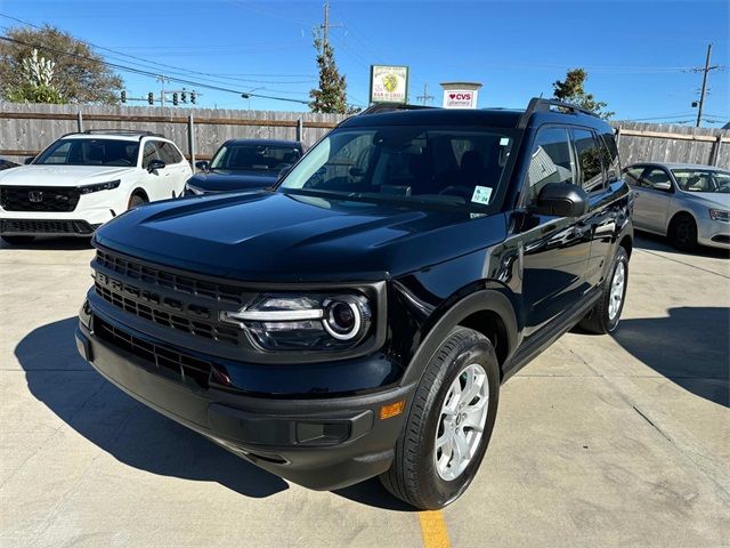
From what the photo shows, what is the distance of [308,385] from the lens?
199 cm

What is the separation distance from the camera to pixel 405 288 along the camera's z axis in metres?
2.15

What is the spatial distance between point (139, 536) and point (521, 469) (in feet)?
6.48

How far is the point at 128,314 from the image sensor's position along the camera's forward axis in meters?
2.49

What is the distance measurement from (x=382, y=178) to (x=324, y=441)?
1.90 metres

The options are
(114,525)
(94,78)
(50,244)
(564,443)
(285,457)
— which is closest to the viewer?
(285,457)

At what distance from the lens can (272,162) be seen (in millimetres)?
9352

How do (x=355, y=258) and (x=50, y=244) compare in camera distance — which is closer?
(x=355, y=258)

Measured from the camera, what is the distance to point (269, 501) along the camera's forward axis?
2662 mm

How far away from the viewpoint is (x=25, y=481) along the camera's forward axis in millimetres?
2750

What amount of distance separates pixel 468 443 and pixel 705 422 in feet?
6.59

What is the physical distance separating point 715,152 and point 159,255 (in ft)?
64.6

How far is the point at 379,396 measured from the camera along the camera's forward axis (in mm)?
2045

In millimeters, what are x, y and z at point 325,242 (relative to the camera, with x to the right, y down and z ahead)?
(-164, -131, 2250)

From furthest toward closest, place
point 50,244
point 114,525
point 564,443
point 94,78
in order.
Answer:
1. point 94,78
2. point 50,244
3. point 564,443
4. point 114,525

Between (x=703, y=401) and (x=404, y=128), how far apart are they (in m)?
2.98

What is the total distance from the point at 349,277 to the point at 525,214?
1431mm

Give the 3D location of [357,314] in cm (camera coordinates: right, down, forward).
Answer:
(-3, 15, 204)

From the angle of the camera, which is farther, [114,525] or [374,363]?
[114,525]

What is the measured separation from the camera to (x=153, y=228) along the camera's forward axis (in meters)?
2.52

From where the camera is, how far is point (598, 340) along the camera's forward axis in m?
5.22

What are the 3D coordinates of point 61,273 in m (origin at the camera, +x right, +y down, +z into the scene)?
(-3.76, -0.01, 6.67)

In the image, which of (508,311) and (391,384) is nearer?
(391,384)
